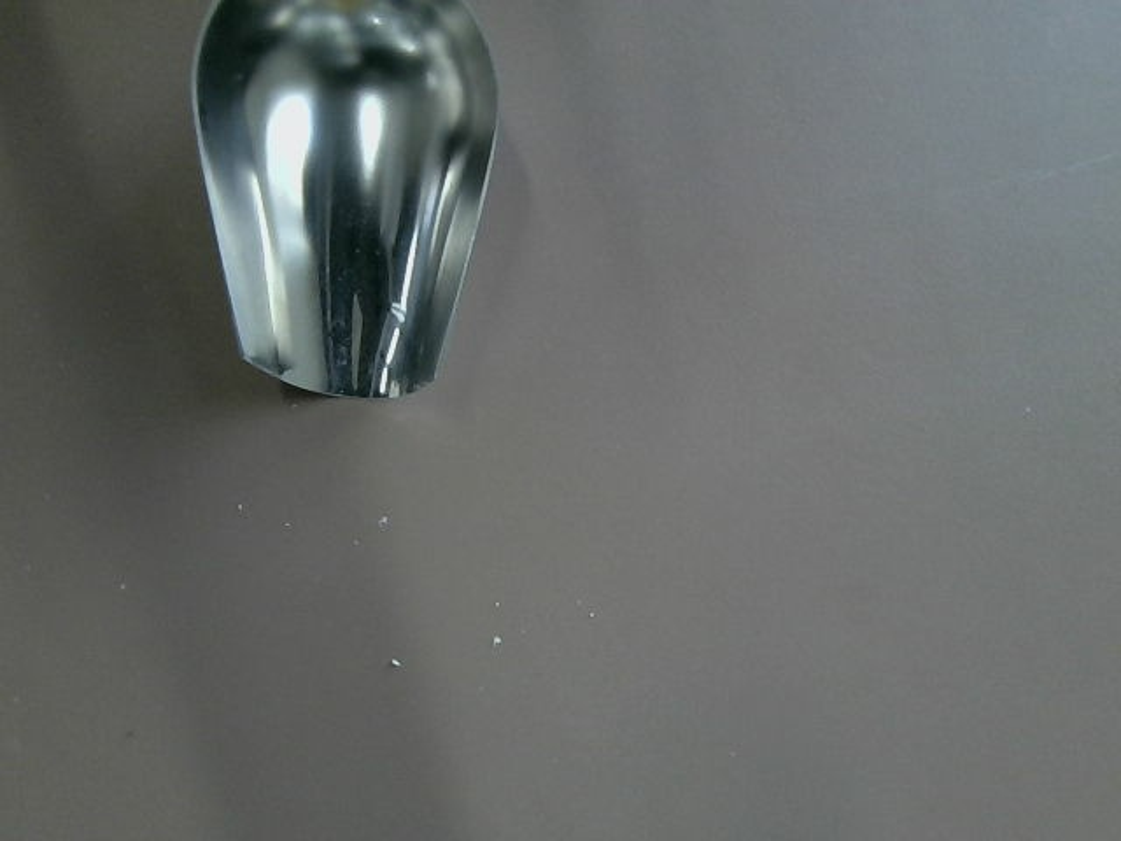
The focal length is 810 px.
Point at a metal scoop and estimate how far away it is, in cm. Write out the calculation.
Pixel: (347, 113)
Edge pixels: (211, 198), (482, 198)
Size in the image = 482 - 211 = 271 px
True size: about 8.9 cm
Distance = focal length * true size / size in the image = 810 * 8.9 / 271 = 26.6 cm
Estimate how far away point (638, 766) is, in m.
0.316
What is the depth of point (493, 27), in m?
0.293
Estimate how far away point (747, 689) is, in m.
0.315
